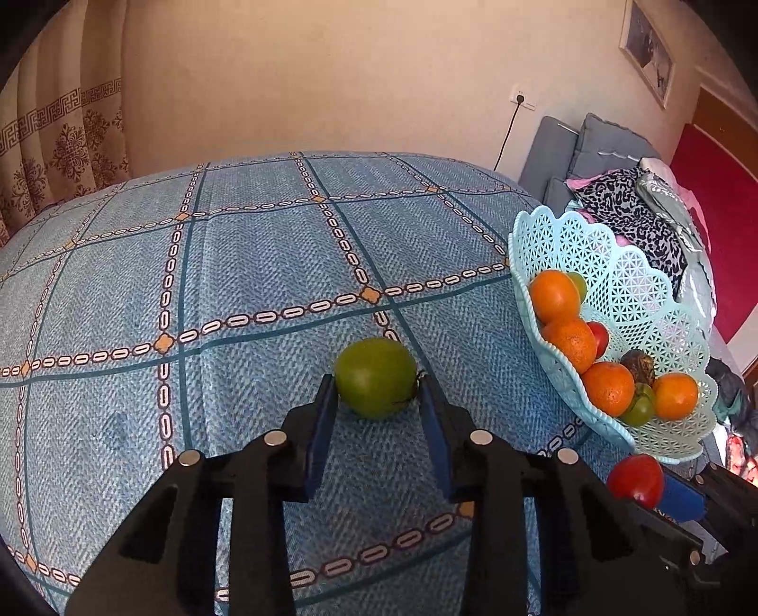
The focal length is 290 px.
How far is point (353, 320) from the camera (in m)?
0.163
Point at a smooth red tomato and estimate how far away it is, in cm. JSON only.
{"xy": [598, 330], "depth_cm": 15.4}
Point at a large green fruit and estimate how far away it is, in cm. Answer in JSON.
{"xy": [374, 373], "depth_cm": 11.0}
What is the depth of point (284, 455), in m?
0.073
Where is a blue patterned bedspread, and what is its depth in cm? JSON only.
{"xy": [172, 311], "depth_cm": 14.1}
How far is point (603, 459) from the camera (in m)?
0.121
